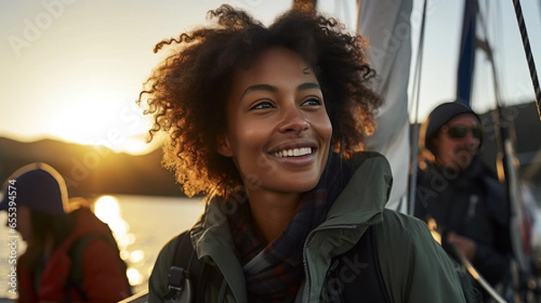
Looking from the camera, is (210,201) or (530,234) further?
(530,234)

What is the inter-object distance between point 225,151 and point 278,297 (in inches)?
23.9

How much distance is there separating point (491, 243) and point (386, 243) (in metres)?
2.06

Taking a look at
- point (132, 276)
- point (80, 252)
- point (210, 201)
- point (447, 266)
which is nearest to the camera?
point (447, 266)

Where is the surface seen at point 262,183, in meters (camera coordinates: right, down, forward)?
(-0.03, 0.11, 1.88)

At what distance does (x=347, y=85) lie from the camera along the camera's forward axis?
2.29 meters

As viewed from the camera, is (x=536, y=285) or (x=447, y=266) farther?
(x=536, y=285)

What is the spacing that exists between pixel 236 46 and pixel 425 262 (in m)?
0.96

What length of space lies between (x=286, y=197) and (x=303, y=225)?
163 millimetres

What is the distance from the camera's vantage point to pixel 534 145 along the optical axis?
3034 cm

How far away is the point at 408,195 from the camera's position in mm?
2943

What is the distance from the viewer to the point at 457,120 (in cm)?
336

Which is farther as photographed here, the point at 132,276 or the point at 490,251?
the point at 132,276

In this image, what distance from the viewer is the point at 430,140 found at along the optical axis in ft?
11.7

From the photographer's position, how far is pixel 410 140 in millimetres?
3039

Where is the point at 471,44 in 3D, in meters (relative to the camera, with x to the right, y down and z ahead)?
(2.15, -1.14, 6.03)

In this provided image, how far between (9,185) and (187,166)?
56.0 inches

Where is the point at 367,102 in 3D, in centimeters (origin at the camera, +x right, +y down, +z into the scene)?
(41, -21, 240)

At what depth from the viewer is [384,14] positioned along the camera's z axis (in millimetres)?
2920

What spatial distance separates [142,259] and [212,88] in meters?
21.0

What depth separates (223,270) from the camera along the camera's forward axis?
1809 mm

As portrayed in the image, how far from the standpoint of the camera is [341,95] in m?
2.28

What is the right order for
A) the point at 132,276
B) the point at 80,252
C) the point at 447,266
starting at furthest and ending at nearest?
1. the point at 132,276
2. the point at 80,252
3. the point at 447,266
